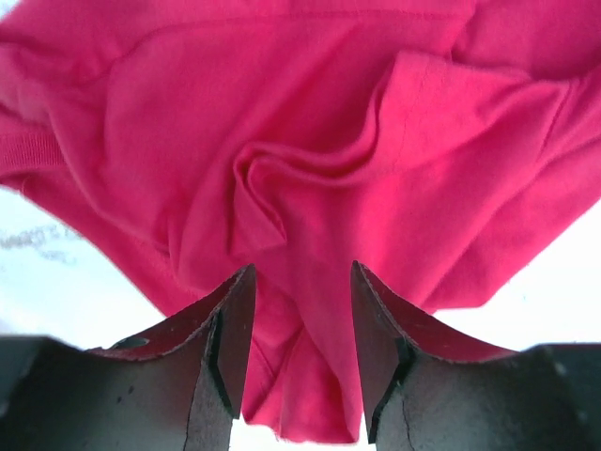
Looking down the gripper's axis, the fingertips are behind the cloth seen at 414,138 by 1.7in.
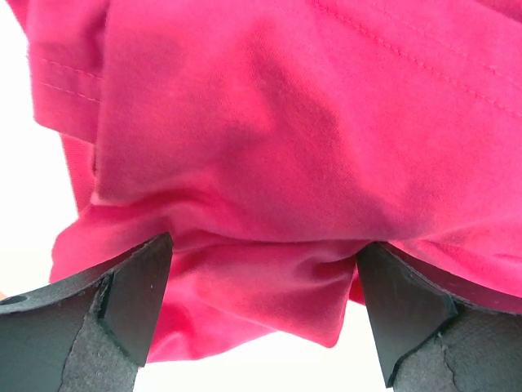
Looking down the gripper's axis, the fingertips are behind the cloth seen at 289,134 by 0.3in.
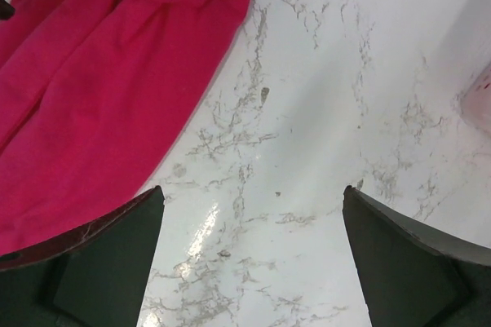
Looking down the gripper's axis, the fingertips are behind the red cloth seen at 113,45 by 6.1in.
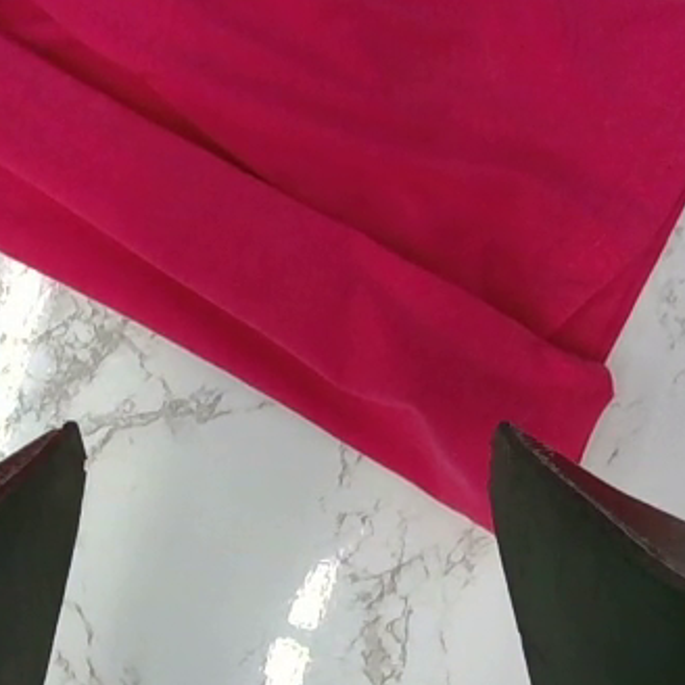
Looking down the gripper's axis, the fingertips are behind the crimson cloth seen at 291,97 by 6.6in.
